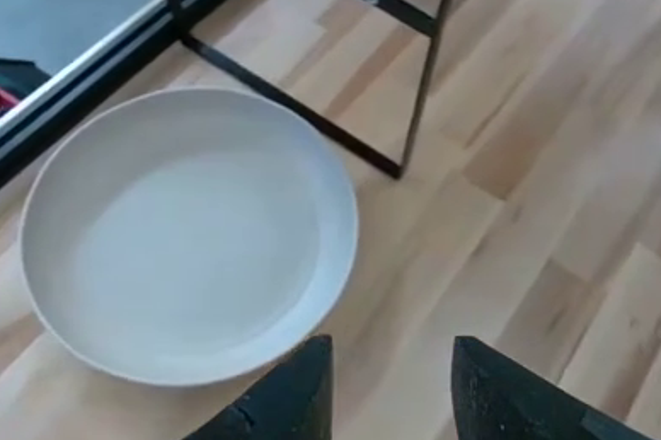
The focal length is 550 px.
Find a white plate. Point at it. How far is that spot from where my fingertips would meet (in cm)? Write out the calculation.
Where the fingertips would meet: pixel (400, 362), depth ~ 11.0 cm
White plate: pixel (188, 225), depth ~ 36.2 cm
Forward = object depth - fingertip depth = 36.2 - 11.0 = 25.2 cm
Right of the fingertips ~ -11.6 cm
Down from the fingertips ~ -4.5 cm
Distance = sqrt(forward**2 + right**2 + down**2) = sqrt(25.2**2 + (-11.6)**2 + (-4.5)**2) = 28.1 cm
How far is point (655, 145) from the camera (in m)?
0.419
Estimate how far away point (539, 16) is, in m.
0.468
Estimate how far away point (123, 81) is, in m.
0.403
